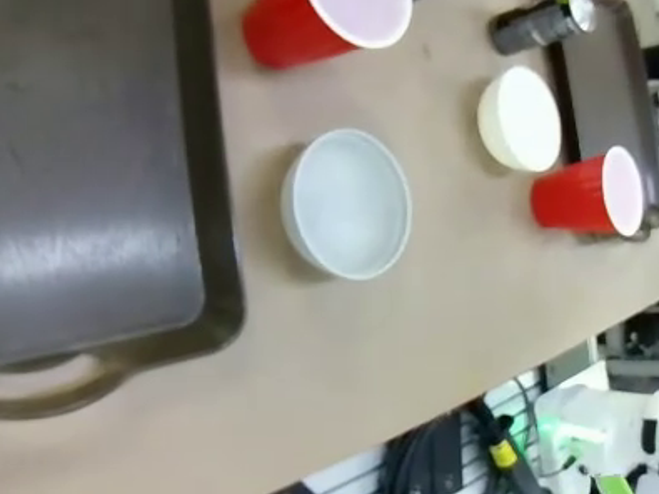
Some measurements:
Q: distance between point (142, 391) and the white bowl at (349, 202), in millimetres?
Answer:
They're about 227 mm apart.
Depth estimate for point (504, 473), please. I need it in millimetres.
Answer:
It's roughly 917 mm from the lens.
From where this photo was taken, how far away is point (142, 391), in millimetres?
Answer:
The depth is 406 mm.
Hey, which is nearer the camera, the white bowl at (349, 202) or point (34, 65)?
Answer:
Should be point (34, 65).
